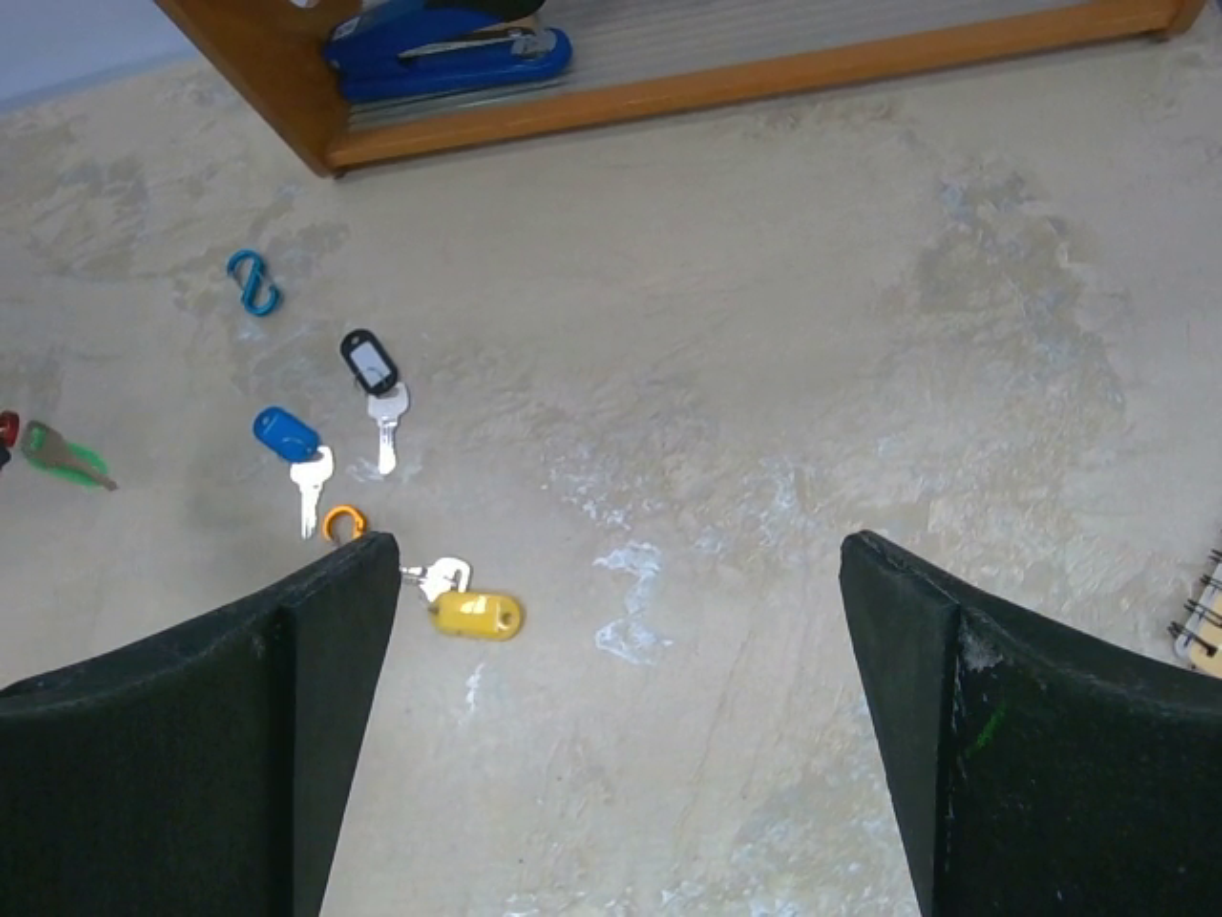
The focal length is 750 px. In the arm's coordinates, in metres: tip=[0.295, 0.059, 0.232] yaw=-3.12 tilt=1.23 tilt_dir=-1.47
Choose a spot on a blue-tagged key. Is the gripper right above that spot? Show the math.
Blue-tagged key: pixel (277, 428)
Spot straight below the gripper: (728, 650)
Offset right in the image ≈ -0.252 m
Offset up in the image ≈ 0.130 m
Image right, in the arm's axes = (cos(yaw), sin(yaw)) = (cos(-3.12), sin(-3.12)) = (-1.000, -0.022)
Image up, in the arm's axes = (-sin(yaw), cos(yaw)) = (0.022, -1.000)
Move = offset right × image right + offset up × image up = -0.252 × (-1.000, -0.022) + 0.130 × (0.022, -1.000) = (0.255, -0.124) m
Goal = tip + move = (0.295, 0.059) + (0.255, -0.124) = (0.550, -0.065) m
Length of the move = √(0.255² + (-0.124)²) = 0.284 m
Lined up (within 0.02 m)? 0.284 ≥ 0.02, so no
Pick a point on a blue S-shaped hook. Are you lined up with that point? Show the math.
Blue S-shaped hook: pixel (252, 285)
Spot straight below the gripper: (728, 650)
Offset right in the image ≈ -0.283 m
Offset up in the image ≈ 0.228 m
Image right, in the arm's axes = (cos(yaw), sin(yaw)) = (cos(-3.12), sin(-3.12)) = (-1.000, -0.022)
Image up, in the arm's axes = (-sin(yaw), cos(yaw)) = (0.022, -1.000)
Move = offset right × image right + offset up × image up = -0.283 × (-1.000, -0.022) + 0.228 × (0.022, -1.000) = (0.288, -0.222) m
Goal = tip + move = (0.295, 0.059) + (0.288, -0.222) = (0.583, -0.163) m
Length of the move = √(0.288² + (-0.222)²) = 0.364 m
Lined up (within 0.02 m)? 0.364 ≥ 0.02, so no
